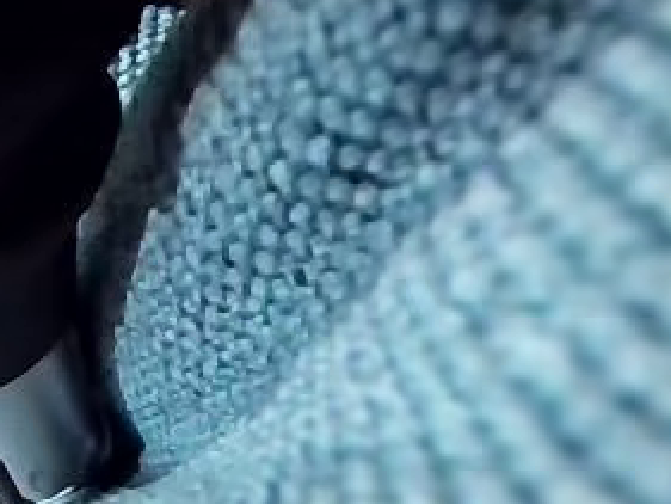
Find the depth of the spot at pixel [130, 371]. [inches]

~3.0 inches

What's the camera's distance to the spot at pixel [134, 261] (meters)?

~0.073 meters

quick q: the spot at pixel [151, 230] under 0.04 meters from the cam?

no

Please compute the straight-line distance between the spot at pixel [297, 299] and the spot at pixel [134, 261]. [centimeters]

~1.9 centimeters

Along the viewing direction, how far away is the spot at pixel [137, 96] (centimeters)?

~7.4 centimeters

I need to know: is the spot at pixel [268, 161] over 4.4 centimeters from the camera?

yes

